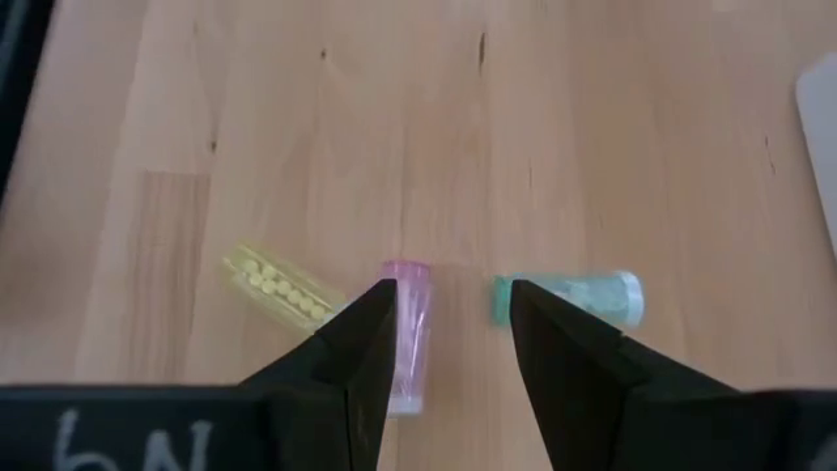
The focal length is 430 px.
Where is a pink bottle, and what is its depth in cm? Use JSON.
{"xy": [411, 272], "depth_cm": 19.5}
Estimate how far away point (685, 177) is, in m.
0.229
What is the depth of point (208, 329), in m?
0.187
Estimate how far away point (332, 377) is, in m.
0.063
